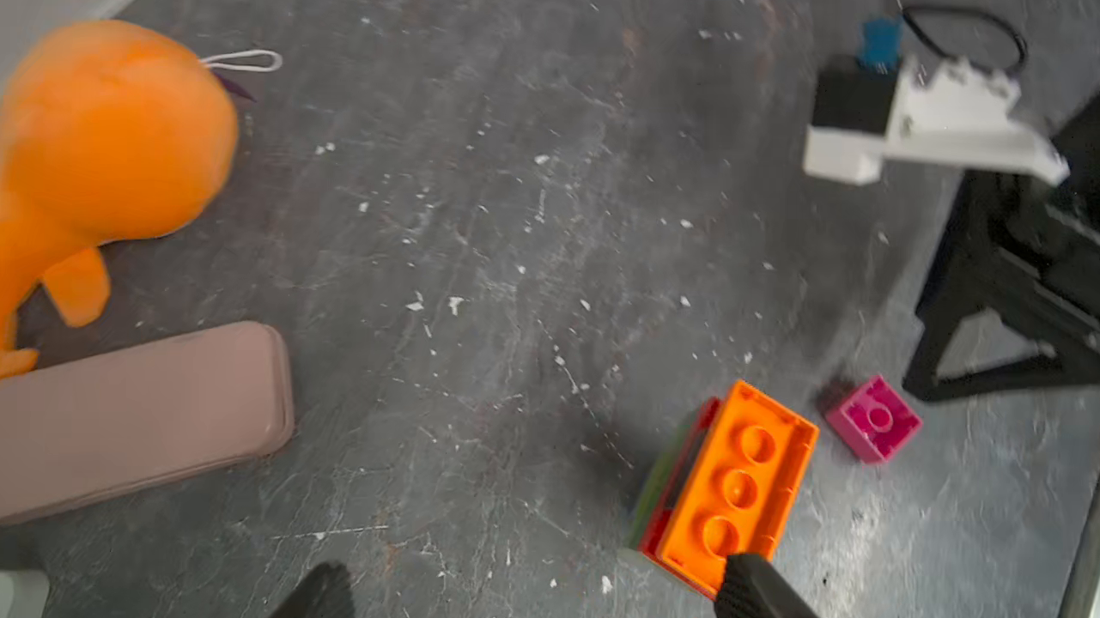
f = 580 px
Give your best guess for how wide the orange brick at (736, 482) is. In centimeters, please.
3.4 centimeters.
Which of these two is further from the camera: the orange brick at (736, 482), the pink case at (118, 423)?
The pink case.
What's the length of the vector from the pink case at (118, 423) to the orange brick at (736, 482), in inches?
11.8 inches.
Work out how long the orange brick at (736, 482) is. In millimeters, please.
65 millimeters.
